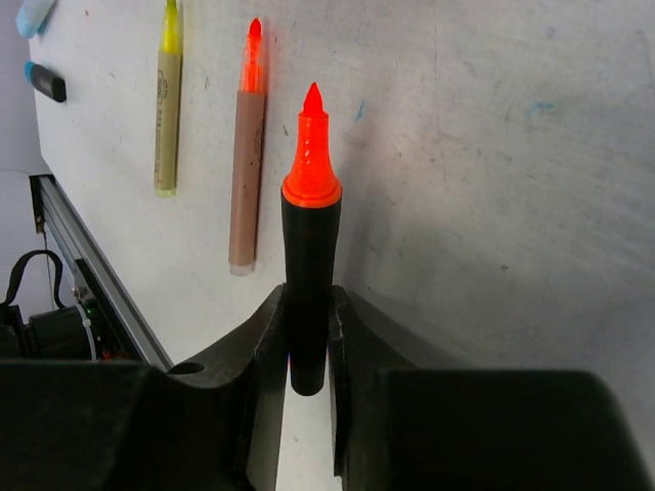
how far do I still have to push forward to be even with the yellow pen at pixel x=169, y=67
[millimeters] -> 122 mm or so.
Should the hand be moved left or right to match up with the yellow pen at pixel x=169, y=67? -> Left, as far as I can tell.
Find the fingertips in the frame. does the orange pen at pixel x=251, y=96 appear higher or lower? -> In the frame, the orange pen at pixel x=251, y=96 appears higher than the fingertips.
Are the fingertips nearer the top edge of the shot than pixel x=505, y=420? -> Yes.
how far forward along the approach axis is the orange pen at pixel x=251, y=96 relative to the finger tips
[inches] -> Close to 2.5 in.
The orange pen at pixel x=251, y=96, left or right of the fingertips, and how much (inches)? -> Looks like 1.0 in to the left.
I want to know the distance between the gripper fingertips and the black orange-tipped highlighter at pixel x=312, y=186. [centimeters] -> Around 5.7 cm, I'd say.
